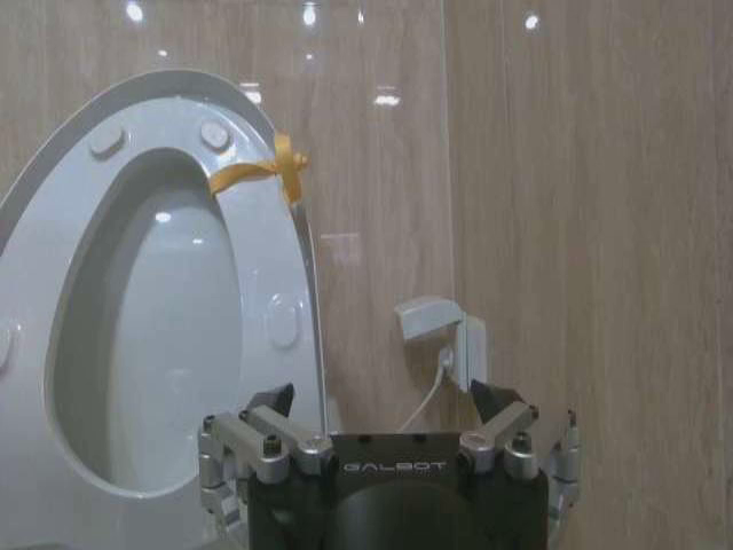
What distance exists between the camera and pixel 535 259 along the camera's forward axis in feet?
1.600

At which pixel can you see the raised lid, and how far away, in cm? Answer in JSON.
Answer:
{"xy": [69, 206], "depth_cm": 43.0}

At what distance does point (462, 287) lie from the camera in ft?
2.392

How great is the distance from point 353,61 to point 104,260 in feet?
1.774

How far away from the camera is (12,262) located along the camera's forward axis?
404 mm

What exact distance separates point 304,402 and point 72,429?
0.859 feet

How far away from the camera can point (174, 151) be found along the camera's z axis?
457 millimetres

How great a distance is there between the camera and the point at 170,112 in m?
0.468

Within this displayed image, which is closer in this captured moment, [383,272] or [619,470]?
[619,470]

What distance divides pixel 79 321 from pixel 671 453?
59.8 cm

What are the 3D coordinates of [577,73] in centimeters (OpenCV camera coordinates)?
(22.9, -17.0, 40.2)

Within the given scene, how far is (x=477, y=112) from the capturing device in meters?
0.664

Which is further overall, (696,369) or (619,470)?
(619,470)

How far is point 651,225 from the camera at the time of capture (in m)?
0.312

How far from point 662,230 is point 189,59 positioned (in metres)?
0.798

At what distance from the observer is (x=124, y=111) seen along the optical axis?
1.536 feet

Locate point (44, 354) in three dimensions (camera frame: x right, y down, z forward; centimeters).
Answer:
(-34.2, 5.9, 38.4)

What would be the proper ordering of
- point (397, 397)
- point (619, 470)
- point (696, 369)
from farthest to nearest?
point (397, 397)
point (619, 470)
point (696, 369)
